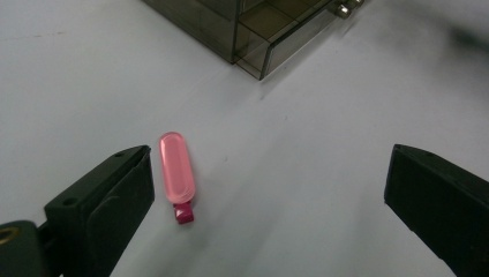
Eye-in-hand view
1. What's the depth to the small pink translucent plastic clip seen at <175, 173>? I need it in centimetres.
around 13.3 centimetres
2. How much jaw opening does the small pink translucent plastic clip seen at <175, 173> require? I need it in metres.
around 0.015 metres
